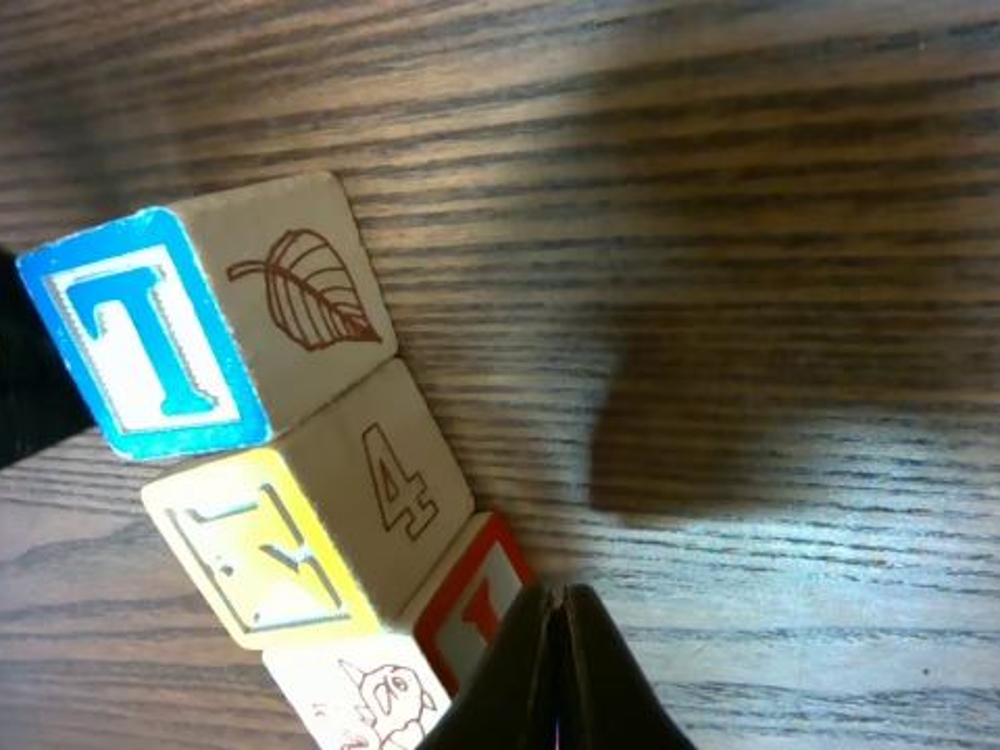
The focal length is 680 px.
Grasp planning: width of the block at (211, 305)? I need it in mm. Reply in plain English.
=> The block at (211, 305) has a width of 29 millimetres.
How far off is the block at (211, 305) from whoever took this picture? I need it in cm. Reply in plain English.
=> From the viewpoint of this photo, the block at (211, 305) is 7.8 centimetres away.
